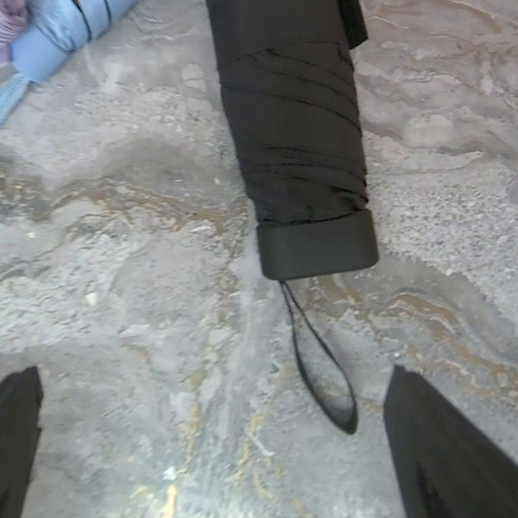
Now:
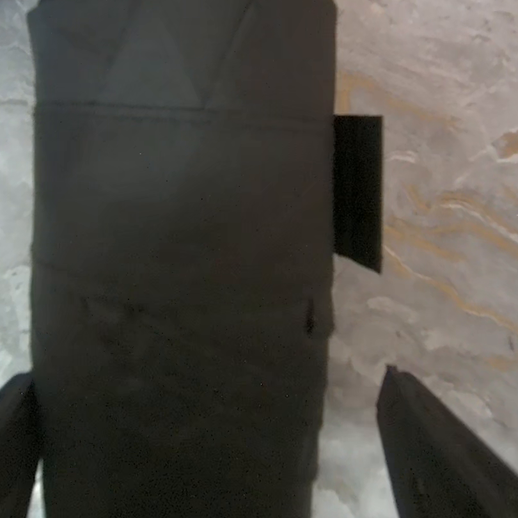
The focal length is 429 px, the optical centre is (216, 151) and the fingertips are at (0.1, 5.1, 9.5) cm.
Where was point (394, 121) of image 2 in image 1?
out of view
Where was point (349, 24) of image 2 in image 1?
out of view
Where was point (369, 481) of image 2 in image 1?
[406, 128]
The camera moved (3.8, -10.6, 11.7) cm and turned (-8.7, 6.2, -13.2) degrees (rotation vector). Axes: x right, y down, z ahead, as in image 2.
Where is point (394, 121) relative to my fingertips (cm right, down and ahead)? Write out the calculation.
In image 1: out of view, so can't triangulate
Depth ≈ 11.5 cm
Right of the camera = (x − centre x) × depth / focal length = (394 − 216) × 11.5 / 429 = 4.8 cm
Down from the camera = (y − centre y) × depth / focal length = (121 − 151) × 11.5 / 429 = -0.8 cm
From the fingertips = (right, down, depth) − fingertips = (4.8, -0.8, 11.5) − (0.1, 5.1, 9.5) = (4.7, -5.9, 2.0) cm
If I closed now, would that point be between the fingertips? no
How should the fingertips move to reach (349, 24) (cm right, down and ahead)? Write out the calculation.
In image 1: out of view, so can't triangulate
Depth ≈ 11.5 cm
Right of the camera ≈ 3.6 cm
Down from the camera ≈ -3.2 cm
From the fingertips = (right, down, depth) − fingertips = (3.6, -3.2, 11.5) − (0.1, 5.1, 9.5) = (3.5, -8.3, 2.0) cm
If I closed now, would that point be between the fingertips? no
